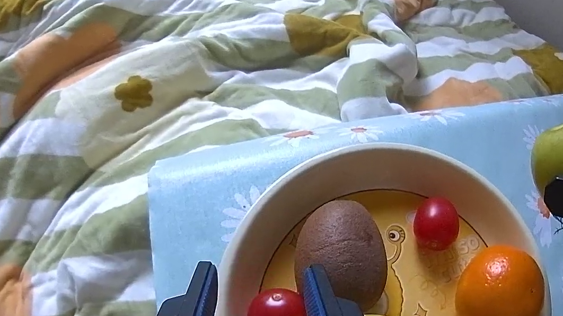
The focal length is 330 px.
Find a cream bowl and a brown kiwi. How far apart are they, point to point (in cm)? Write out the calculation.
Cream bowl: pixel (336, 174), depth ≈ 19.7 cm
Brown kiwi: pixel (339, 238), depth ≈ 15.6 cm
Gap in the image plane ≈ 3.4 cm
Depth gap = 19.7 − 15.6 = 4.1 cm
Total distance = √(gap in the image plane² + depth gap²) = √(3.4² + 4.1²) = 5.3 cm
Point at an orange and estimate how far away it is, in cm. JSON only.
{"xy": [501, 286], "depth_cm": 12.6}
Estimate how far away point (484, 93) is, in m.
0.472
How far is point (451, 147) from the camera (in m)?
0.237
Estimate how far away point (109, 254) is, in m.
0.354
